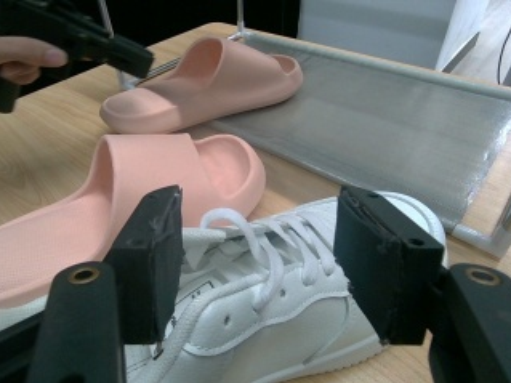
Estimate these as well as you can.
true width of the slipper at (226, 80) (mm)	88
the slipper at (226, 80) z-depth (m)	0.40
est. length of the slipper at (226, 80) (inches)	9
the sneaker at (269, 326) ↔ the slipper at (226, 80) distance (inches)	12
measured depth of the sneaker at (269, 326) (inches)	6
